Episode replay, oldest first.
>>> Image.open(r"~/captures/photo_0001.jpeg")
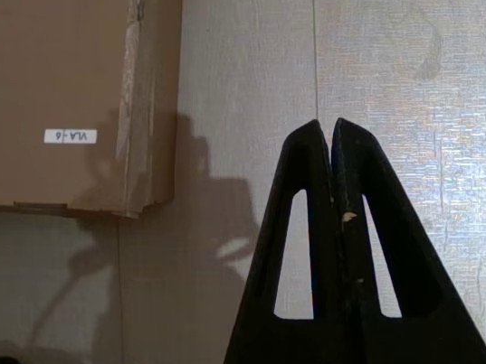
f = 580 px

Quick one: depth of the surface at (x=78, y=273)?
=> Roughly 60.3 centimetres.
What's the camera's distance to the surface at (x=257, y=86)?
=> Its depth is about 56.2 centimetres.
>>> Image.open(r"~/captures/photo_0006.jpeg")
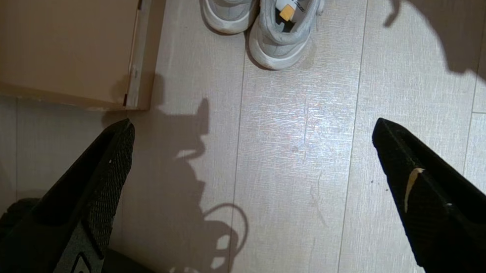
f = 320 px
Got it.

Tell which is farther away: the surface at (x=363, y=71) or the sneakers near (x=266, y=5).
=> That's the surface at (x=363, y=71).
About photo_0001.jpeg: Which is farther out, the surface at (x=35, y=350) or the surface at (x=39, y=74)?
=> I'd go with the surface at (x=35, y=350).
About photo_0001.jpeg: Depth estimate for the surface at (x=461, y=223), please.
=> About 53.8 centimetres from the camera.
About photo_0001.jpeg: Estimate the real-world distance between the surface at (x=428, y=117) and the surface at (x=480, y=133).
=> Roughly 5.0 centimetres in a straight line.
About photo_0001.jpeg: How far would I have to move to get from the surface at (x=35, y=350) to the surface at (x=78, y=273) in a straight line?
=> 9.2 centimetres
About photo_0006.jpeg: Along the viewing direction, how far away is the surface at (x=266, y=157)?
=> It's 56.5 centimetres away.
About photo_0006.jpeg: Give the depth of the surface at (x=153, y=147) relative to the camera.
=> Around 56.4 centimetres.
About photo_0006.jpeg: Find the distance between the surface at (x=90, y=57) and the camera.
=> 53.4 centimetres or so.
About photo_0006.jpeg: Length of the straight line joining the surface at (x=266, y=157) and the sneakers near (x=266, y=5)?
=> ~25.2 centimetres
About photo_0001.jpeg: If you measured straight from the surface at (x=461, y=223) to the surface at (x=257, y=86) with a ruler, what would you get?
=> Somewhere around 23.4 centimetres.
